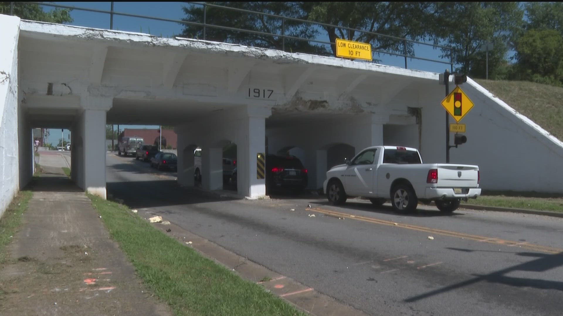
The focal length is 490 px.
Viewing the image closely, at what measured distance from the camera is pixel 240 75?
16375 mm

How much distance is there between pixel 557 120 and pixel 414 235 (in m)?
12.0

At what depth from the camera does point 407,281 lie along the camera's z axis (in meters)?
6.61

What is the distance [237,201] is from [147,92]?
4933mm

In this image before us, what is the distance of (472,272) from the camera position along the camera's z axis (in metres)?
6.91

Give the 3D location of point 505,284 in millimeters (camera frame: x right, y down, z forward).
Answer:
(2904, 1645, 6301)

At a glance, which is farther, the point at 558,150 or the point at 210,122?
the point at 210,122

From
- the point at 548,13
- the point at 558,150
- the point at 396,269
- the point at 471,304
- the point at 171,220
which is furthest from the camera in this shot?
the point at 548,13

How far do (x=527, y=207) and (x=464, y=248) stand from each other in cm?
631

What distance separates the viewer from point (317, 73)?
59.0 feet

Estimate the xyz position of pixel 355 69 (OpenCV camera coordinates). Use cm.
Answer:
(264, -315, 1727)

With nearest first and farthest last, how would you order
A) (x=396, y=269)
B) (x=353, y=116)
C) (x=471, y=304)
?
(x=471, y=304)
(x=396, y=269)
(x=353, y=116)

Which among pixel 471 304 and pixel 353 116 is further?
pixel 353 116

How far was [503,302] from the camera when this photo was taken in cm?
562

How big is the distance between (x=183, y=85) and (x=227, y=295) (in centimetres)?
1156

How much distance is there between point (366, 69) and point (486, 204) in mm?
6221

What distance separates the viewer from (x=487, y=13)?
2888 centimetres

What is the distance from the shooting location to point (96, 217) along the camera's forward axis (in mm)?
10211

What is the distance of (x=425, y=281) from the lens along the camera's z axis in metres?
6.57

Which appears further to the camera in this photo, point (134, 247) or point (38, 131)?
point (38, 131)

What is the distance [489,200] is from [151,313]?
511 inches

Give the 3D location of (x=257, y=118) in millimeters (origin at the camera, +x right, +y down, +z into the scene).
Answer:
(-865, -1417, 17578)

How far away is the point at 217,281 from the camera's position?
6051 millimetres
